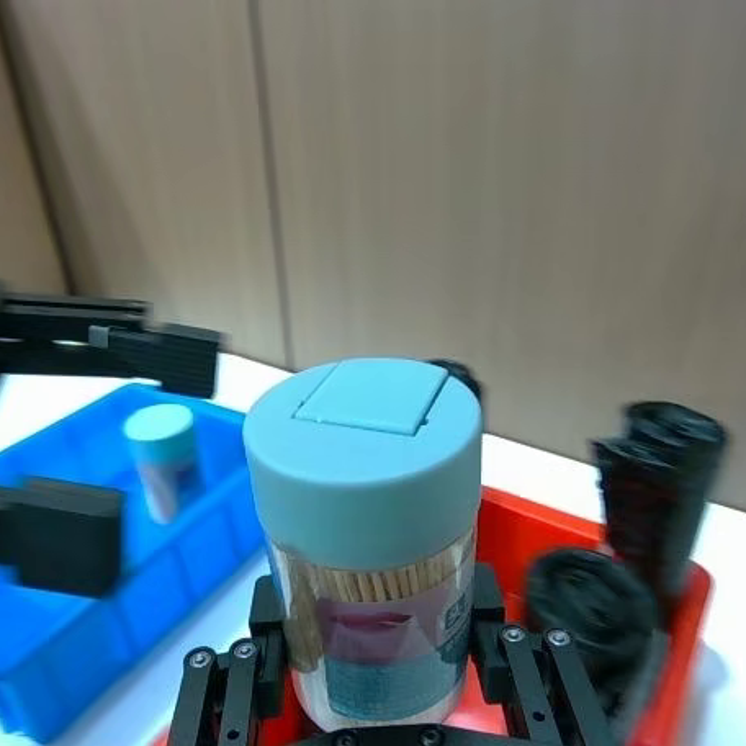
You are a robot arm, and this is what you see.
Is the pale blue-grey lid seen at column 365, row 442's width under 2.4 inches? Yes
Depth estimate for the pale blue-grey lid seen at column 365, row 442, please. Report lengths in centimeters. About 11.3 centimeters
